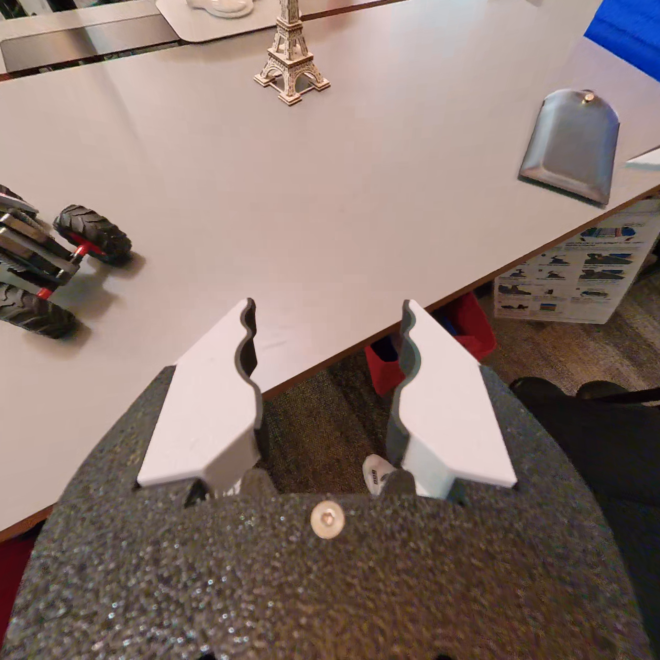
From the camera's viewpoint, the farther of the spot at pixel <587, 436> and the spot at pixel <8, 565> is the spot at pixel <8, 565>.
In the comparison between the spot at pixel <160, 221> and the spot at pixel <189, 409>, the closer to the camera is the spot at pixel <189, 409>.
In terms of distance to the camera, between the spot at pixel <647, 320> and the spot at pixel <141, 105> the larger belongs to the spot at pixel <647, 320>.
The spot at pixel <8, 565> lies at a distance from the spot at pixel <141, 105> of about 92.4 centimeters.
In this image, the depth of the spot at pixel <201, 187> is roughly 33.6 centimeters.
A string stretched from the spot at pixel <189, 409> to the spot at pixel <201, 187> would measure 34.6 centimeters.
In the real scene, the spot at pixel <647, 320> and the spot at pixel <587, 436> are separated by 142.5 centimeters, point to point.
